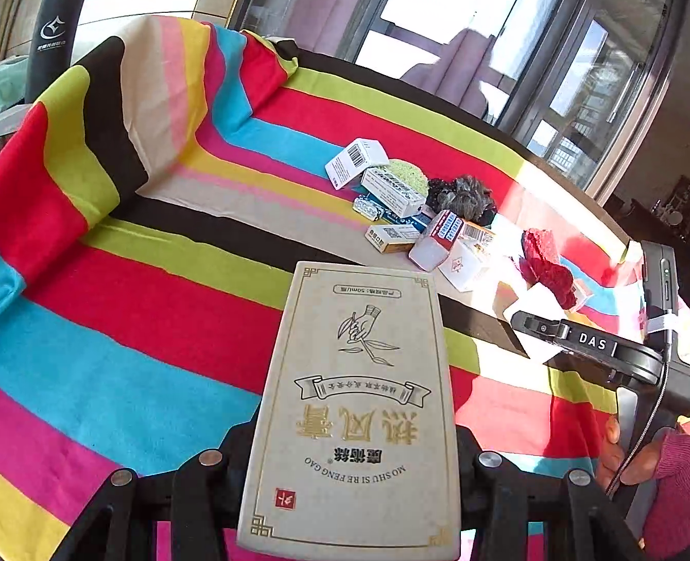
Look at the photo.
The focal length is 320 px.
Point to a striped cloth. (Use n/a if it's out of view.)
[122, 330]

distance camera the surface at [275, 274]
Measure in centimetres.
23.4

